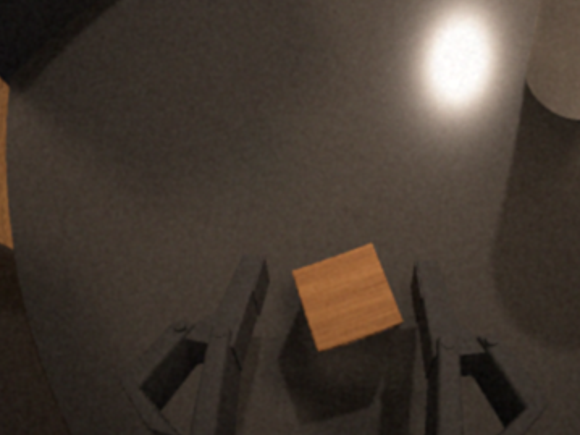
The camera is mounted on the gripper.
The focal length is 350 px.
Of the block seen at (346, 298) and the spot at (165, 209), which is a longer way from the camera?
Answer: The spot at (165, 209)
Of the spot at (487, 267) and the spot at (435, 94), which is a longer way from the camera?
Answer: The spot at (435, 94)
Of the spot at (99, 97) and the spot at (52, 44), which is a longer way from the camera?
Answer: The spot at (52, 44)
Find the depth of the spot at (42, 220).
Answer: 24.4 cm
what is distance of the spot at (99, 244) to the camera
Answer: 21.8 cm
